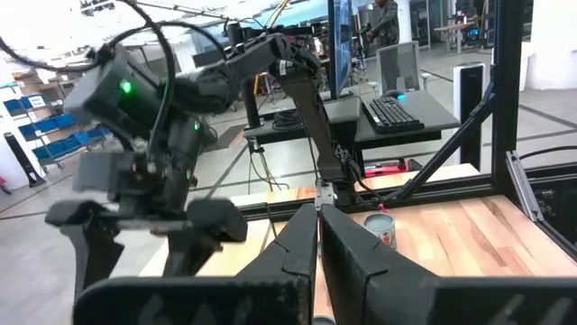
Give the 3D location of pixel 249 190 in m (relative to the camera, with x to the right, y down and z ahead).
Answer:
(-0.440, 0.258, 3.079)

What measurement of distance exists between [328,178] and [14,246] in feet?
13.103

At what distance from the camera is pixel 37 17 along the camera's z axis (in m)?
4.496

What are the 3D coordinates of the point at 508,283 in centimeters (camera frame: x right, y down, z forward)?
(2.6, 1.4, 3.5)

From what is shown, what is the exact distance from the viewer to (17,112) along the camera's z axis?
15.389 ft

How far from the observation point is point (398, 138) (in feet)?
3.394

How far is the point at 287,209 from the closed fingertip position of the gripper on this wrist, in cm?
70.2

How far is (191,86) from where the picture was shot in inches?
12.96

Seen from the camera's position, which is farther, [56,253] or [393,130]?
[56,253]

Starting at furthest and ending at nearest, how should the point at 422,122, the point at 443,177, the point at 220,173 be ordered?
1. the point at 220,173
2. the point at 422,122
3. the point at 443,177

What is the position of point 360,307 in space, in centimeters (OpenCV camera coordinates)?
(1.4, 3.0, 6.1)

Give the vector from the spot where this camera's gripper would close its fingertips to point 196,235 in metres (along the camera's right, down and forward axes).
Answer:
(-0.095, 0.043, 0.150)

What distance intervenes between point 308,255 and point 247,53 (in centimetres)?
39.5

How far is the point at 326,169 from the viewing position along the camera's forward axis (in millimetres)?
686

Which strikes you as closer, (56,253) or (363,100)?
(363,100)

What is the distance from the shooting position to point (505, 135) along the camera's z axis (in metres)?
0.619

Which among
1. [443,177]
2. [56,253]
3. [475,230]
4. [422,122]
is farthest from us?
[56,253]

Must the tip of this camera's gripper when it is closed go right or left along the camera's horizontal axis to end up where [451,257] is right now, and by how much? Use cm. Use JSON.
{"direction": "right", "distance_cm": 28.6}

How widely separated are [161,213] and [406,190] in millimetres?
586

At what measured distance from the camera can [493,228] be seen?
0.577 m

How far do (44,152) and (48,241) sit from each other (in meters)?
2.761

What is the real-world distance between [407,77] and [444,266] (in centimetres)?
322.8

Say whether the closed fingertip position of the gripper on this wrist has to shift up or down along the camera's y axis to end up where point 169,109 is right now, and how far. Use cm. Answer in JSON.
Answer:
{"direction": "up", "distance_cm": 8.1}

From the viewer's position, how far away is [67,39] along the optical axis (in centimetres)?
474.1

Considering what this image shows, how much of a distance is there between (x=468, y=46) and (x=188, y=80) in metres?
6.096

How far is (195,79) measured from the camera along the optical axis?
0.334m

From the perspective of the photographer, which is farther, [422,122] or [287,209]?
[422,122]
